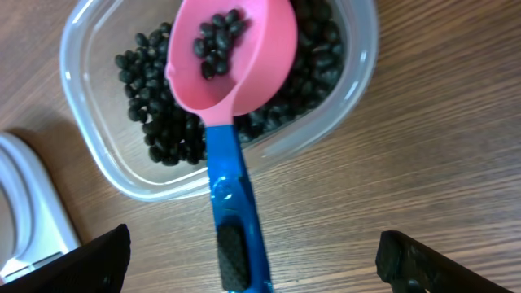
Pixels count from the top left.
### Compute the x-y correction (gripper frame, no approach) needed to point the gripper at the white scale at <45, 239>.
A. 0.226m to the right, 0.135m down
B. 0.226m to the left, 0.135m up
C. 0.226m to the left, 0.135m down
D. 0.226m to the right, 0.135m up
C

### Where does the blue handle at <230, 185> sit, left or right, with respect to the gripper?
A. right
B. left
B

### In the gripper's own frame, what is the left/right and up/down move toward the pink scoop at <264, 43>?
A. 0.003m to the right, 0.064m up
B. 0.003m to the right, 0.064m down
A

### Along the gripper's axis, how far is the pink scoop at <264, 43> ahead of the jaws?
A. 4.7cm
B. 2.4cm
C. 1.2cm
A

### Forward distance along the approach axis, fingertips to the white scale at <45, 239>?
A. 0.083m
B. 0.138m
B

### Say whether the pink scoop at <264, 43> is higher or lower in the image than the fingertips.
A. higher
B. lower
A

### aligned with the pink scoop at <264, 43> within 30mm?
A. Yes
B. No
B

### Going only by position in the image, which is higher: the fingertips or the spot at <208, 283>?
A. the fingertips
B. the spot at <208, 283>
A

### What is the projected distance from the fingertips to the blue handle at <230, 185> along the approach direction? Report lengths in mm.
19mm

